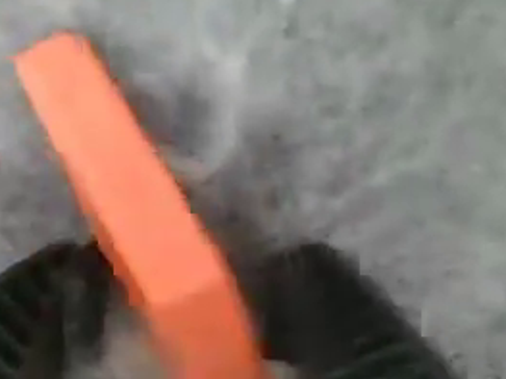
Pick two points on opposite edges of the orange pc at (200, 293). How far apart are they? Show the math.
Real size: about 1.2 cm
Opposite edges: (149, 319), (233, 277)
Apparent size = sqrt((233 - 149)^2 + (319 - 277)^2) = 94 px
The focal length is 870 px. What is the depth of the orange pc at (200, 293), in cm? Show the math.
Depth = focal length * real size / apparent size = 870 * 1.2 / 94 = 11.1 cm
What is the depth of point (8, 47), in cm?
10.9
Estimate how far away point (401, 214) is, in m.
0.122
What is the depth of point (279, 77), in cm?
11.4
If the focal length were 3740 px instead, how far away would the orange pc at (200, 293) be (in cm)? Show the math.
Depth = focal length * real size / apparent size = 3740 * 1.2 / 94 = 47.7 cm
